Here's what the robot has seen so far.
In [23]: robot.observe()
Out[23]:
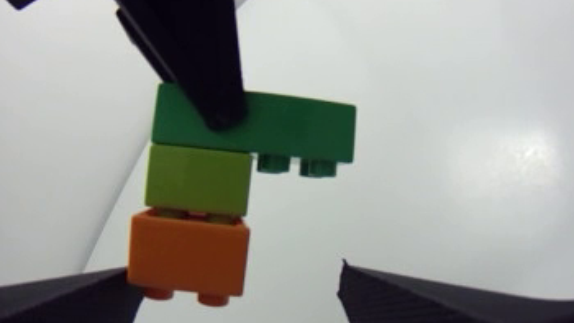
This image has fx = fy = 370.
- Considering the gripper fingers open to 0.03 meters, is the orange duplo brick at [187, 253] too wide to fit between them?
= nope
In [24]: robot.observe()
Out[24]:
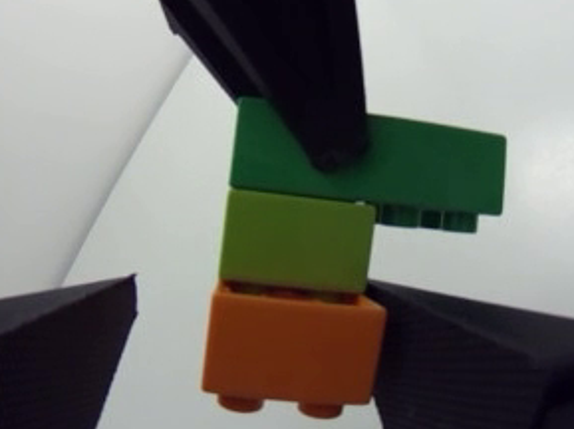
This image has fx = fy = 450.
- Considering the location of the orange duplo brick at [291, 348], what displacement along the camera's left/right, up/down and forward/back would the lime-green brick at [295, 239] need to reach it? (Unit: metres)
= left 0.002, then down 0.018, then back 0.012
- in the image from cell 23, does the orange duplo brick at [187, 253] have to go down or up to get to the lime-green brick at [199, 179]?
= up
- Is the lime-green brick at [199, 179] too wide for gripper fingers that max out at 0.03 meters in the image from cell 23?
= nope
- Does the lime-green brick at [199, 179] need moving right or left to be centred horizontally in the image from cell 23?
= right
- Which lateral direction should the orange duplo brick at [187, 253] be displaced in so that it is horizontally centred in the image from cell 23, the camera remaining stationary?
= right
